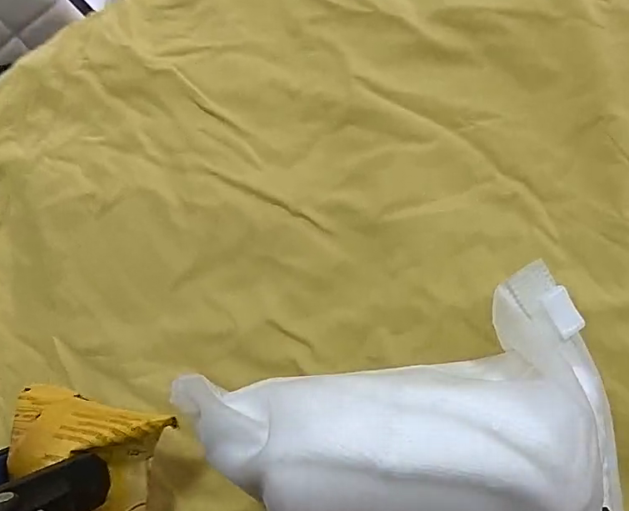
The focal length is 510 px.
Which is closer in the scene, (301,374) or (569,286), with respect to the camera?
(569,286)

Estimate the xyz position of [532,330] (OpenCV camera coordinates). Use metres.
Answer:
(0.048, 0.016, 0.105)

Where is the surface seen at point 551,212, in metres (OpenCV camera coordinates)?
(0.093, -0.021, 0.190)

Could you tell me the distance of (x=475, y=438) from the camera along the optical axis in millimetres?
85

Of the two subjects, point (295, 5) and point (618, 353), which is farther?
point (295, 5)

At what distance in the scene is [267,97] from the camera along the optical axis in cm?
26.4

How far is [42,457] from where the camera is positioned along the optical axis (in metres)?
0.150

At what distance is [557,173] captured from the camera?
194 mm

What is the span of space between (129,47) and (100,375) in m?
0.213

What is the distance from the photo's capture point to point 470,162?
0.211m

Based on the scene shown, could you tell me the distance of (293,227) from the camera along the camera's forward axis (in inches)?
9.12

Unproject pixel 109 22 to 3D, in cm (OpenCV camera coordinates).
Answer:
(-15.9, -17.9, 33.5)

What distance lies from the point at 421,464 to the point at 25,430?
0.152 metres

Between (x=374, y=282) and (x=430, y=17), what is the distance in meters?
0.144

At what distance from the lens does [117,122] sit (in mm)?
300

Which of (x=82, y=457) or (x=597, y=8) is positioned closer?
(x=82, y=457)

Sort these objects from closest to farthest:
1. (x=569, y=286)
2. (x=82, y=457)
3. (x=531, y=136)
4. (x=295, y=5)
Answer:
(x=82, y=457), (x=569, y=286), (x=531, y=136), (x=295, y=5)

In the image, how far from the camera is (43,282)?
28.6cm

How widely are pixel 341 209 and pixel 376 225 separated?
0.019m

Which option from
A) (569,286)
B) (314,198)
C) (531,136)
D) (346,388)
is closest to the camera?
(346,388)

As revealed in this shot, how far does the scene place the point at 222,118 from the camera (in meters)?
0.271

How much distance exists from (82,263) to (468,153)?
0.214 meters

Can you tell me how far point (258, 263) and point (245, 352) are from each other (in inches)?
1.57
